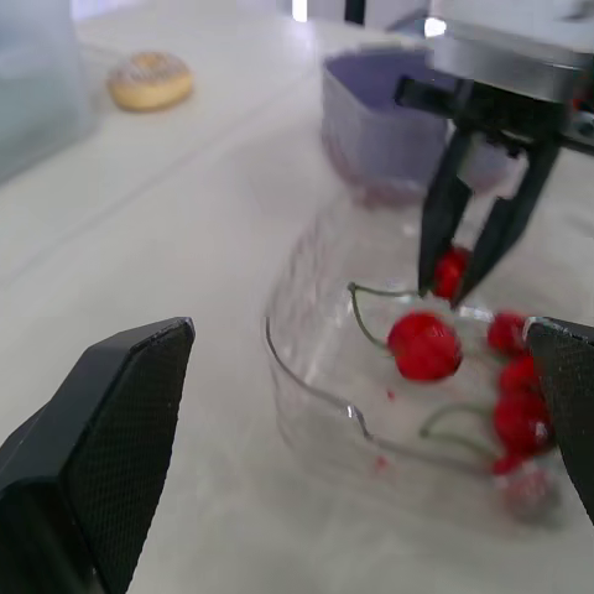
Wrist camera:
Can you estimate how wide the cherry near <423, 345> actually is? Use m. Around 0.026 metres, I'd say.
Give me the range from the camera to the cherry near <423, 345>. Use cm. It's about 19.7 centimetres away.
